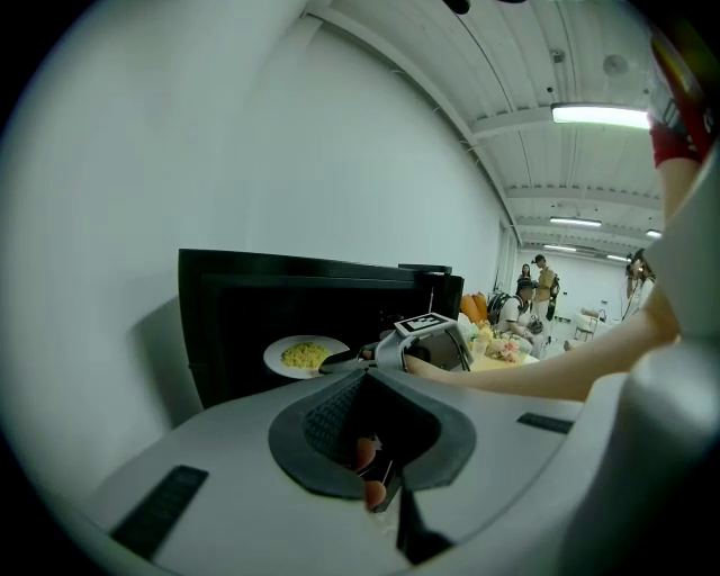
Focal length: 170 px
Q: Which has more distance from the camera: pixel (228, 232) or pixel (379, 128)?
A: Pixel (379, 128) sits farther back.
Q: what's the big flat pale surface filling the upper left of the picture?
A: It's a plain wall.
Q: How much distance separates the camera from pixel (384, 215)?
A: Close to 40 inches.
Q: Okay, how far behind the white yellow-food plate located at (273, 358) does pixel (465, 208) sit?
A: Roughly 58 inches.
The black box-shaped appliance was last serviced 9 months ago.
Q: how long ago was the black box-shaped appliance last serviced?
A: It was last serviced 9 months ago.
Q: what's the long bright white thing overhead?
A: It's a ceiling light.
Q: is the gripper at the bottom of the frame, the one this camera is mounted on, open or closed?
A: Can't tell for sure from this view.
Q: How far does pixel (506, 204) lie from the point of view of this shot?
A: 110 inches, roughly.
